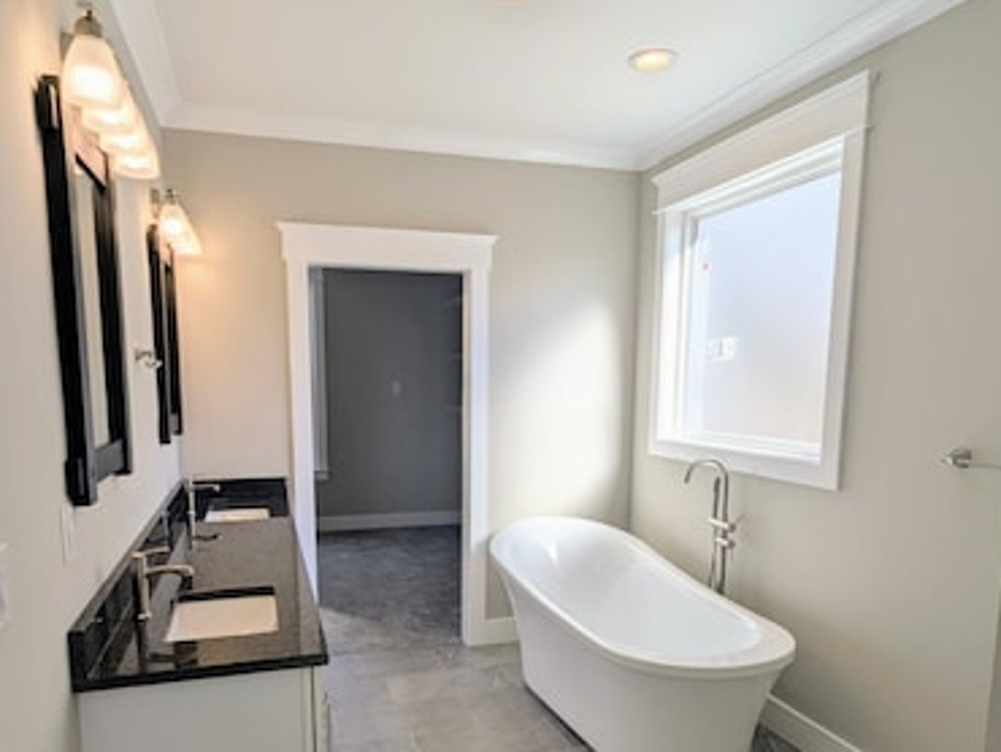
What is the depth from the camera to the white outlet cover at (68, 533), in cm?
145.8
